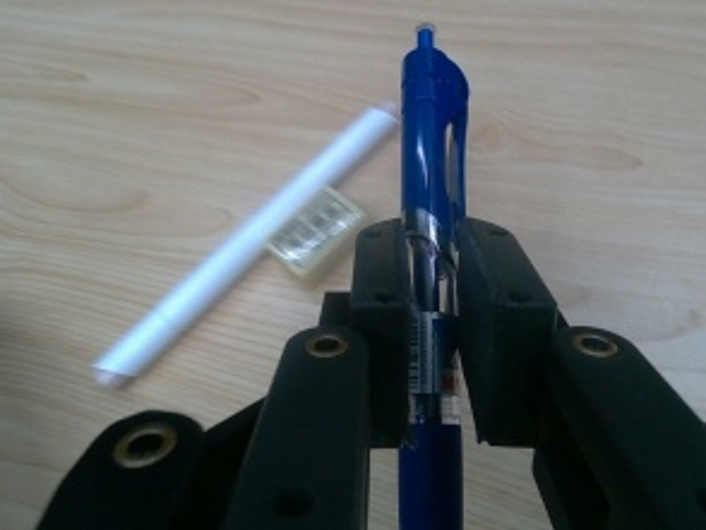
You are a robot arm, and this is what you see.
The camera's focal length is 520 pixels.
Taking x to grow rightward, would the offset dx = x_centre - x_object for the slim white pen seen at (176, 315) be negative or positive? Answer in JSON.

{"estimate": "positive"}

Of the blue pen seen at (431, 260) and the slim white pen seen at (176, 315), is the slim white pen seen at (176, 315) the one that isn't nearer the camera? Answer in JSON.

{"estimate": "yes"}

Does the blue pen seen at (431, 260) fail to be farther from the lens than the slim white pen seen at (176, 315)? Answer in JSON.

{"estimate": "yes"}

Viewing this photo upside down, on which side of the slim white pen seen at (176, 315) does the blue pen seen at (431, 260) appear: left or right? Answer in JSON.

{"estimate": "left"}

